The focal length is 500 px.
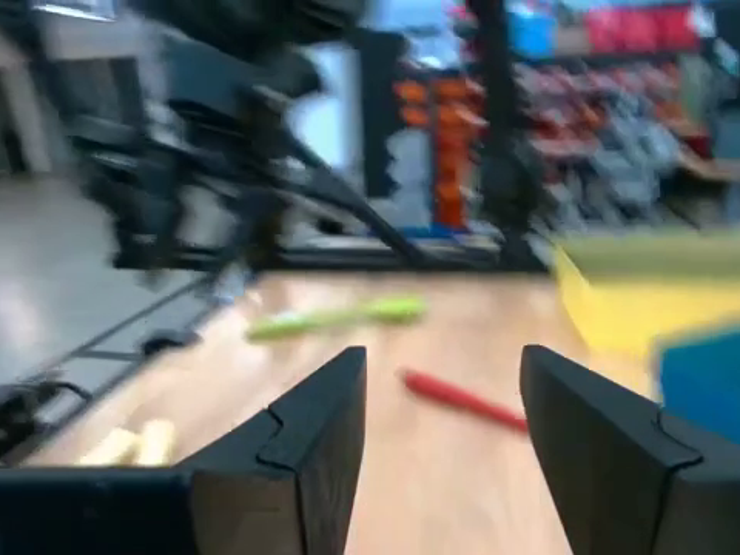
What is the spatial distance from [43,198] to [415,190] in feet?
14.21

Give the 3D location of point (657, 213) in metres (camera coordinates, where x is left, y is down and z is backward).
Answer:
(-1.254, -0.279, -2.110)

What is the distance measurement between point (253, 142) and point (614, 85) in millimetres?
2066

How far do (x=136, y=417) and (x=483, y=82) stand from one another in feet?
1.68

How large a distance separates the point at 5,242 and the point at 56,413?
16.362ft

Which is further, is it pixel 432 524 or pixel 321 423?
pixel 432 524

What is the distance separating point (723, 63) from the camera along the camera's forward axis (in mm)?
3023

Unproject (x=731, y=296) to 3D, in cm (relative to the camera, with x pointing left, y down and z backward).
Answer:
(-32.1, 1.7, -42.5)

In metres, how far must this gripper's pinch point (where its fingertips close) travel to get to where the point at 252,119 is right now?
0.27

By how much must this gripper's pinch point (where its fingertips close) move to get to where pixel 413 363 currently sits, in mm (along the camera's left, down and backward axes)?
(-27, 64, -376)

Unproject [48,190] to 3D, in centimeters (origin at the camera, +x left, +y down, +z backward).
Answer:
(332.6, -90.2, -532.2)

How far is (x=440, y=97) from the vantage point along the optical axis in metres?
2.46

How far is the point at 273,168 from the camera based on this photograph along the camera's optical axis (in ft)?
1.15

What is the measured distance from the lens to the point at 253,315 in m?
0.63

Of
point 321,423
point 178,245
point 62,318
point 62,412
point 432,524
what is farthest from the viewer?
point 62,318

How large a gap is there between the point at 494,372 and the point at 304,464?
0.42m

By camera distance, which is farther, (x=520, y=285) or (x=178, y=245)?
(x=520, y=285)

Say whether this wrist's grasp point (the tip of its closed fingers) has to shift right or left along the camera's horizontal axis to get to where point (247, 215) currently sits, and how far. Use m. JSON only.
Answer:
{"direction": "left", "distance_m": 0.097}

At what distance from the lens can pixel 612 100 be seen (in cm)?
198.6

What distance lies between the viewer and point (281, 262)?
77.2cm

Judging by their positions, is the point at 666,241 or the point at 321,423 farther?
the point at 666,241

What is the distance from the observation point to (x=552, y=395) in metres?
0.09

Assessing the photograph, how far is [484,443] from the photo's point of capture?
1.199 feet

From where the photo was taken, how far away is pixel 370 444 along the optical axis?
0.37 m

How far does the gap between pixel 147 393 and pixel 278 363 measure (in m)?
0.12

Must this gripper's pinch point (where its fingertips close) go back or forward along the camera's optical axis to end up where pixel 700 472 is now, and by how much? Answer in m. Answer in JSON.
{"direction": "back", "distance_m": 0.054}

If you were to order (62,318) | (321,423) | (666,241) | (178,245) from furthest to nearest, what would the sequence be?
(62,318) → (666,241) → (178,245) → (321,423)
